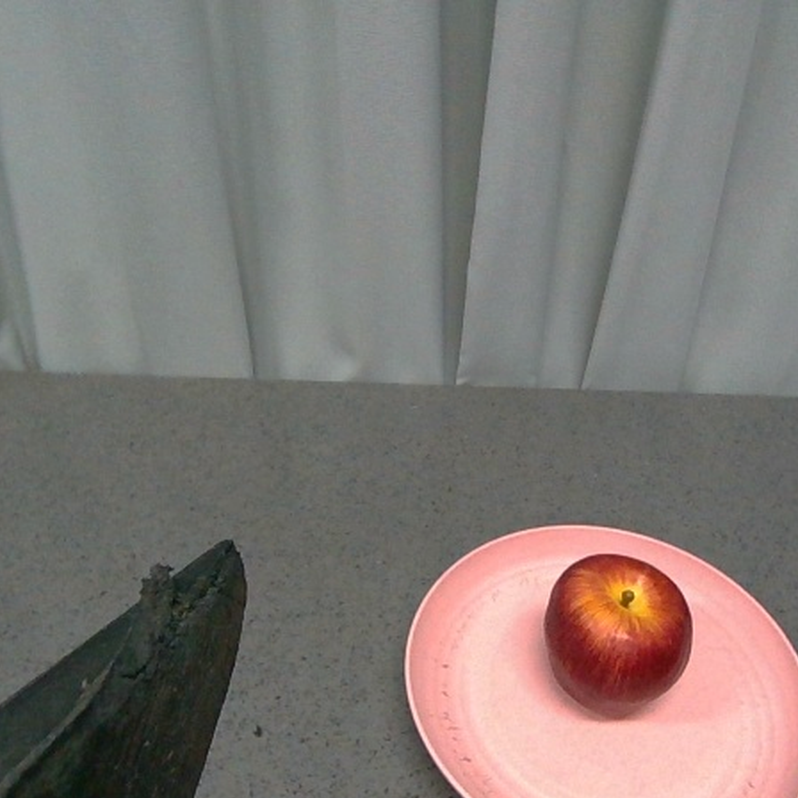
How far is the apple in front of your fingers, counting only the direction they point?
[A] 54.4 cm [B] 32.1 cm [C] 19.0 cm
[C]
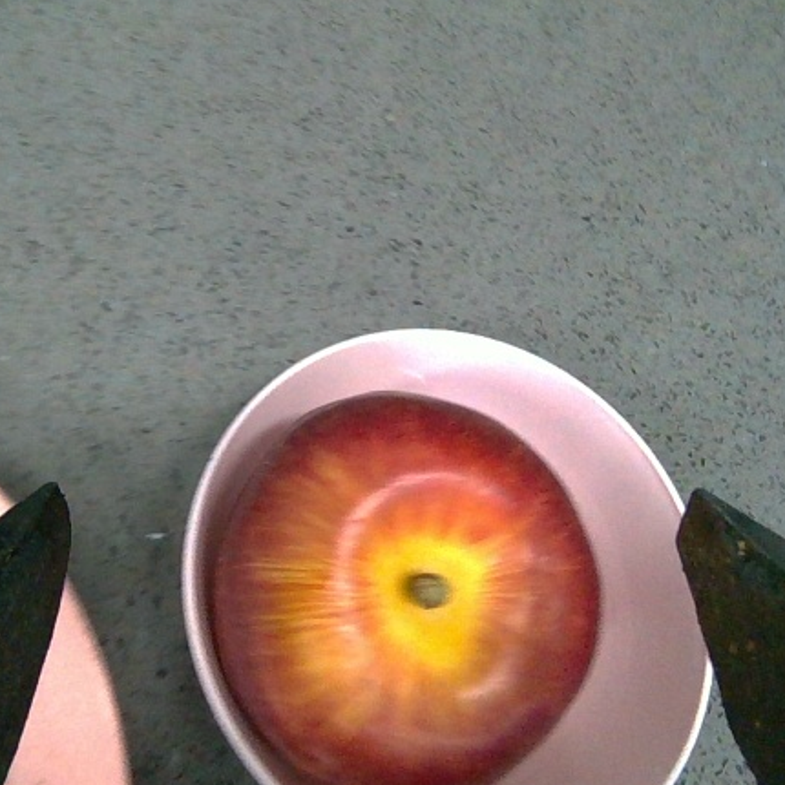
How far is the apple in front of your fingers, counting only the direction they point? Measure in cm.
1.2 cm.
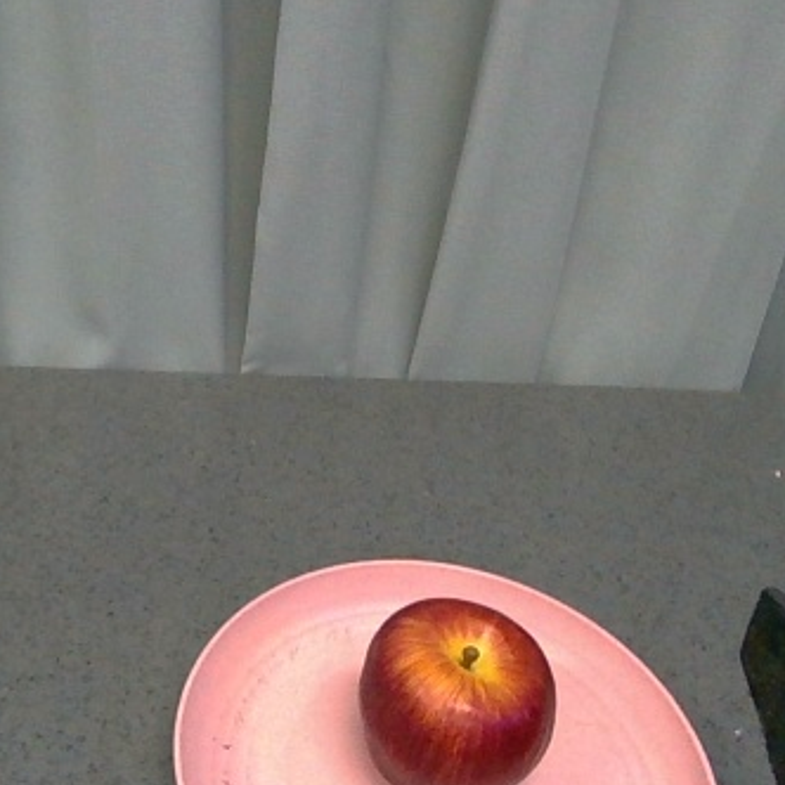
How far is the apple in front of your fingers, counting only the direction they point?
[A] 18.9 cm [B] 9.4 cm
[A]
